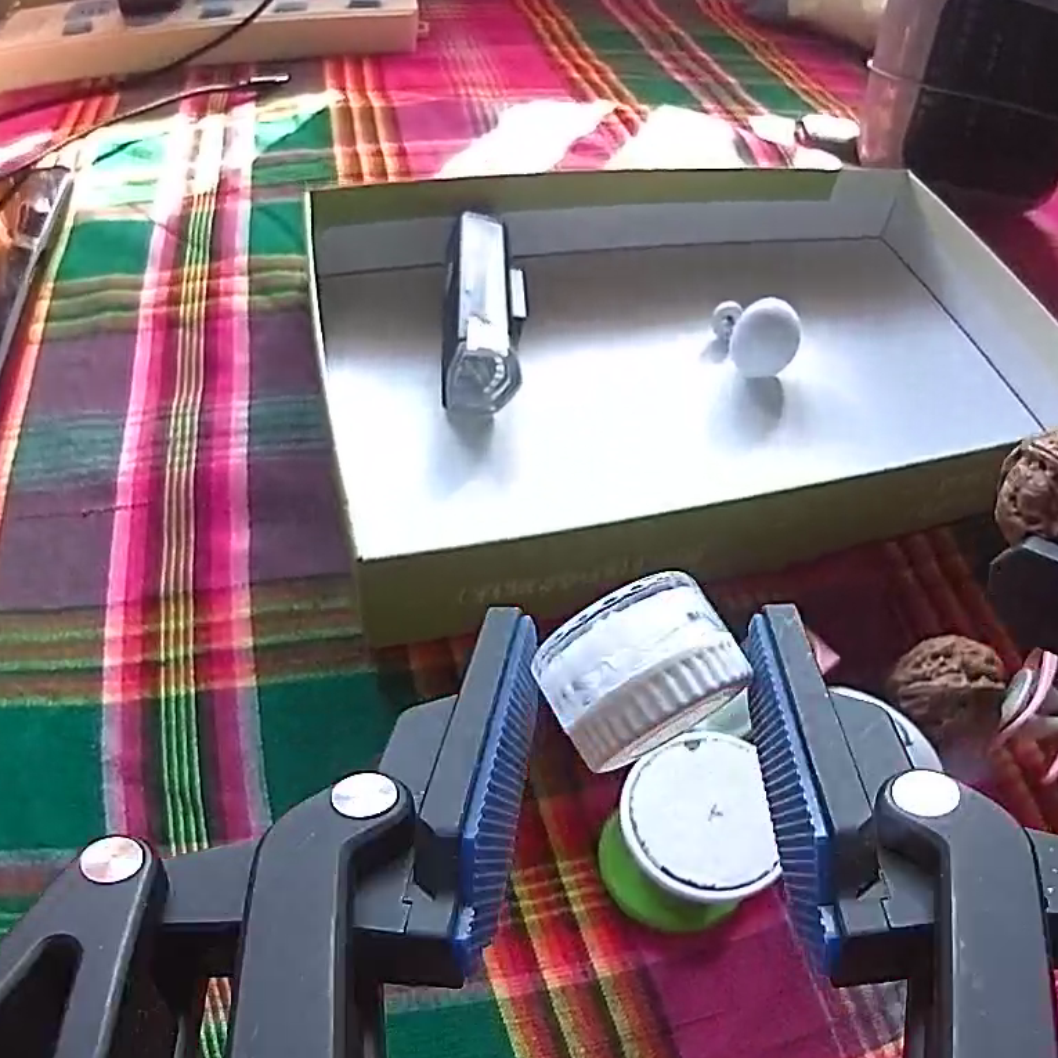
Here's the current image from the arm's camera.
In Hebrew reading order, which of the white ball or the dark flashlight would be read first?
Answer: the white ball
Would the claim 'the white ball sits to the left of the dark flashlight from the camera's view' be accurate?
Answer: no
